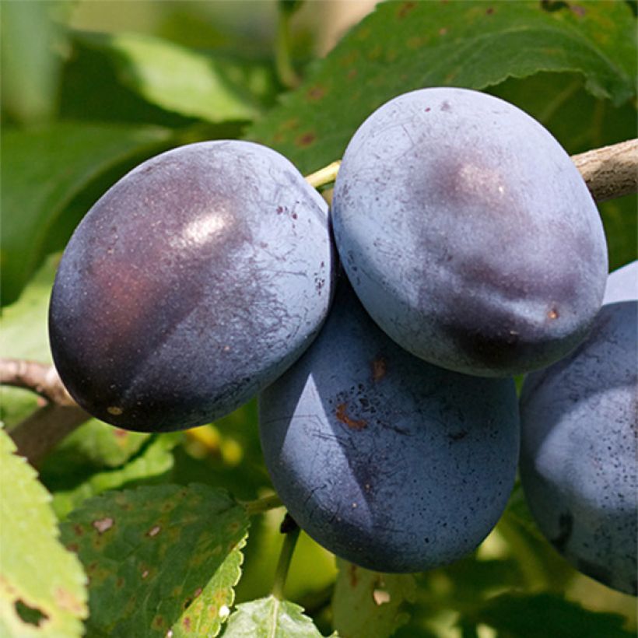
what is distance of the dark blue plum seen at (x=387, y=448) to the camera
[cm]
approximately 18.4 centimetres
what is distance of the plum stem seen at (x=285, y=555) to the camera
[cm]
approximately 20.5 centimetres
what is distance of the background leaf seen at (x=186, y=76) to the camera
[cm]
approximately 28.4 centimetres
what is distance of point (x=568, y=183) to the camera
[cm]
approximately 17.5 centimetres
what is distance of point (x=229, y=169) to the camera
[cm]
approximately 17.9 centimetres
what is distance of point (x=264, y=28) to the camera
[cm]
approximately 35.7 centimetres
